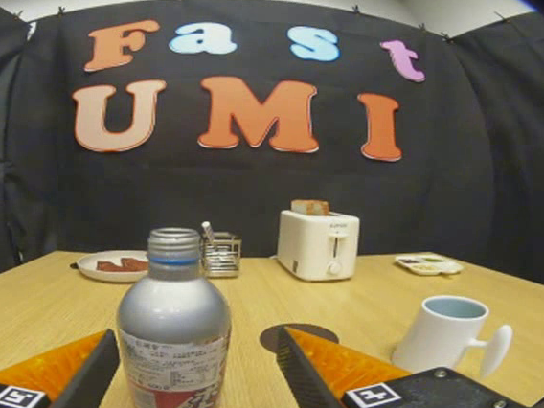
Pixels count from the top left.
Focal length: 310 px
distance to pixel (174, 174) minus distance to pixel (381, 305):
39 cm
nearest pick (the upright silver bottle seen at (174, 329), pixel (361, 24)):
The upright silver bottle seen at (174, 329)
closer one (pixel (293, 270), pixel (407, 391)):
Pixel (407, 391)
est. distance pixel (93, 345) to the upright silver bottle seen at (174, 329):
5 cm
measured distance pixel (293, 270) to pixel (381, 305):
24 cm
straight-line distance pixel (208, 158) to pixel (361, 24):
89 cm
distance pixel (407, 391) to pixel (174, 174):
91 cm
